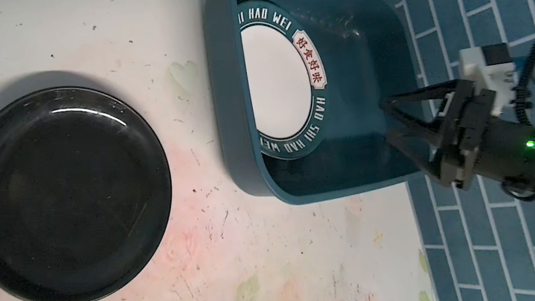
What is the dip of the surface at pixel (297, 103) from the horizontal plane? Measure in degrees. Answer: 5
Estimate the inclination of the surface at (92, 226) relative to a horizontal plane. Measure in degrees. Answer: 3
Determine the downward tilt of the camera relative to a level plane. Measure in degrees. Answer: 46
